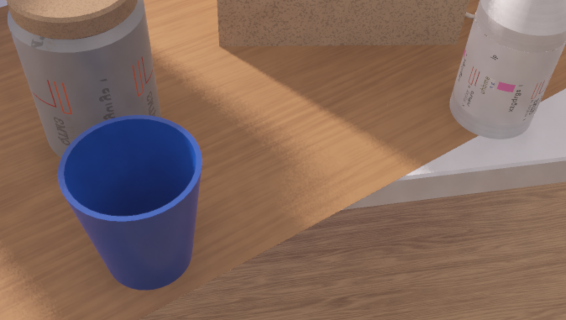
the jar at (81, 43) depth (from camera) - 37 centimeters
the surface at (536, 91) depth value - 45 centimeters
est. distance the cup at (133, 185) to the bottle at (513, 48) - 26 centimeters
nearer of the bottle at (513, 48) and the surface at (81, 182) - the surface at (81, 182)
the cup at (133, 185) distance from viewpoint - 40 centimeters
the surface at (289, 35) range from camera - 54 centimeters
